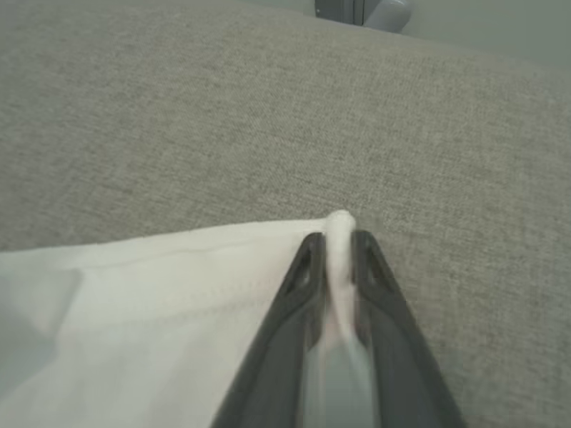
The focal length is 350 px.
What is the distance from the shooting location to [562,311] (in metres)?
0.083

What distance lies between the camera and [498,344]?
0.081 meters

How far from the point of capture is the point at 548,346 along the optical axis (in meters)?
0.079

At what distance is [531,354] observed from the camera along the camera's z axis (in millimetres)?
79

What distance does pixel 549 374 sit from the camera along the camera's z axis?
7.6 cm

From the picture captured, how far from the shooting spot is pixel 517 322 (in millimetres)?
83

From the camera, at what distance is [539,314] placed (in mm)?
83

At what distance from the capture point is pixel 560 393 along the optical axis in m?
0.074
